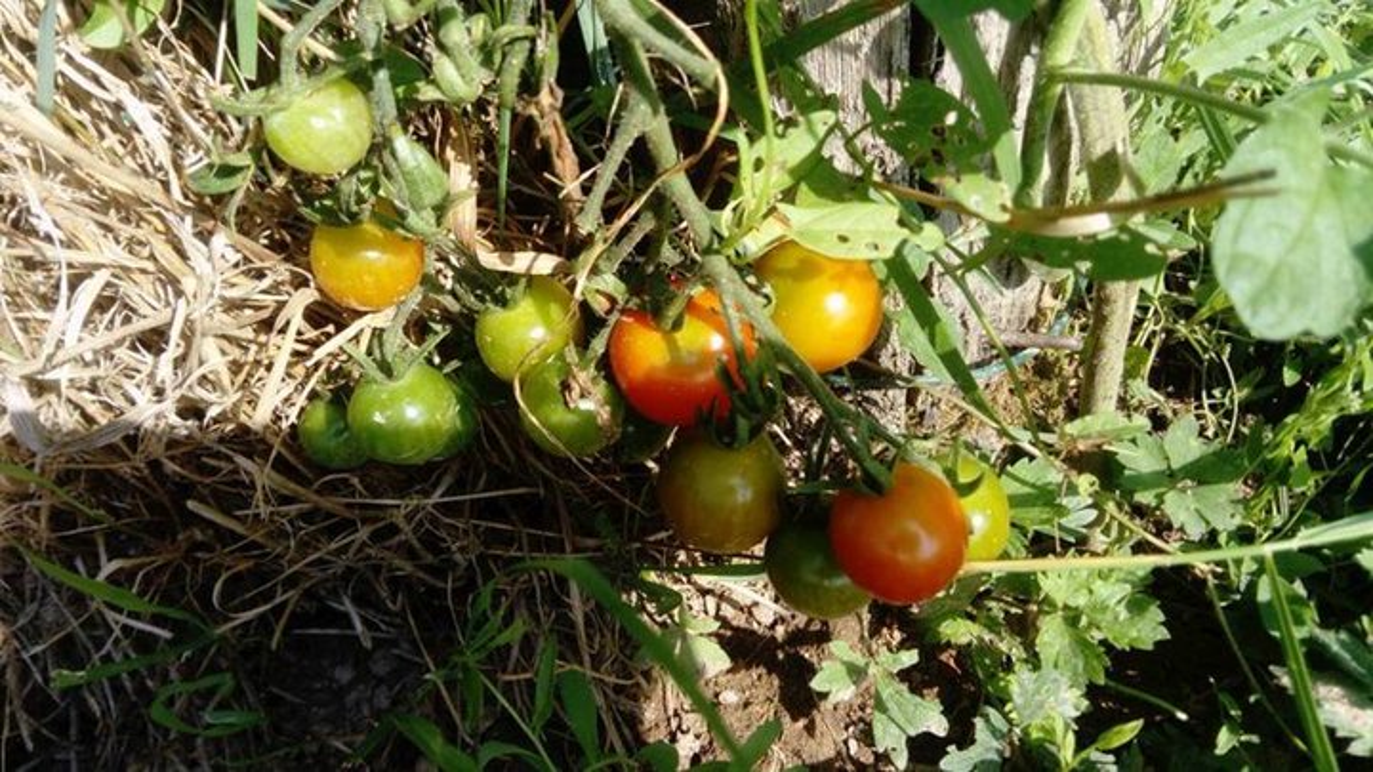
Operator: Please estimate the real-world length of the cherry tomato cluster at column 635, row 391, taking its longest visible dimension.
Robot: 7.0in
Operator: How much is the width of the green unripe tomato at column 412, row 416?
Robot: 1.1in
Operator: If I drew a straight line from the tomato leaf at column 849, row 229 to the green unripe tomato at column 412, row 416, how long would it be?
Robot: 4.2in
